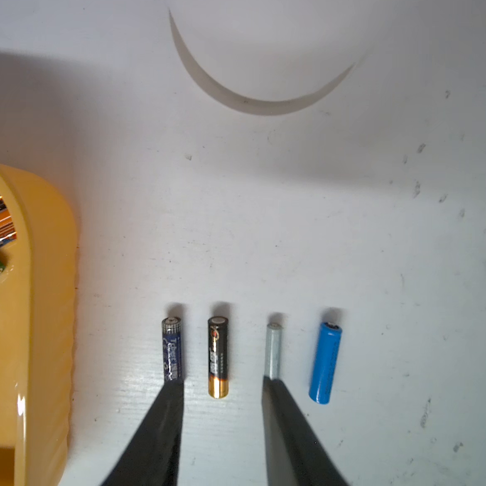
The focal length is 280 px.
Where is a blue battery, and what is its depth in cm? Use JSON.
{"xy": [328, 343], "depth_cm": 18.3}
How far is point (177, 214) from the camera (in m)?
0.190
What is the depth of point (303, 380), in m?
0.198
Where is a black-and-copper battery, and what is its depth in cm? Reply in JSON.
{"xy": [217, 322], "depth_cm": 18.5}
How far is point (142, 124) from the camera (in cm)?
18.5
